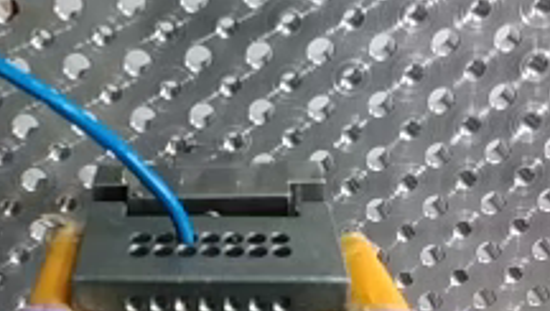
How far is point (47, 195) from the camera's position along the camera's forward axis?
25.3 centimetres

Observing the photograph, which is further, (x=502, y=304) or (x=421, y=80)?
(x=502, y=304)

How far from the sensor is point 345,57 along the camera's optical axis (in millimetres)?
244

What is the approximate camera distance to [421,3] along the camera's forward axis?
241mm

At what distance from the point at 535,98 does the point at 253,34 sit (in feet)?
0.309

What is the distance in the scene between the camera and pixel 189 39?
237mm

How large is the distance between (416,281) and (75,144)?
0.427ft

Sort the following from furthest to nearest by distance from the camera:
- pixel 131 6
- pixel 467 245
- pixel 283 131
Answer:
pixel 467 245 → pixel 283 131 → pixel 131 6

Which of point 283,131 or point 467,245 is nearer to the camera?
point 283,131

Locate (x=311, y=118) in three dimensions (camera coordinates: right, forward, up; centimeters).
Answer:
(1.2, 25.2, 1.2)

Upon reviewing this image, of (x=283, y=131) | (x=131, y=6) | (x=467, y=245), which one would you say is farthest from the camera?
(x=467, y=245)

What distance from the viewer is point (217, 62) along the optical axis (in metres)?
0.240

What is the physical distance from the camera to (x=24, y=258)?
265mm

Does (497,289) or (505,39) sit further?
(497,289)

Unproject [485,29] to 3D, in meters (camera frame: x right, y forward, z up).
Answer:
(0.065, 0.246, 0.039)

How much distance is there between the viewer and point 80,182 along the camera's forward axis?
25.3cm

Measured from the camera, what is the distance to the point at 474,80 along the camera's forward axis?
0.252m

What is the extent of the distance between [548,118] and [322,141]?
0.074m

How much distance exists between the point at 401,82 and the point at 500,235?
2.72 inches

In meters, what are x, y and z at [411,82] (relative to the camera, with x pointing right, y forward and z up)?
(0.043, 0.250, 0.023)

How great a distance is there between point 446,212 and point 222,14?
0.104 metres

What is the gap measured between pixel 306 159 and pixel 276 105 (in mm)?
22

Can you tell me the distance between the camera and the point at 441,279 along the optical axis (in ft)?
0.924
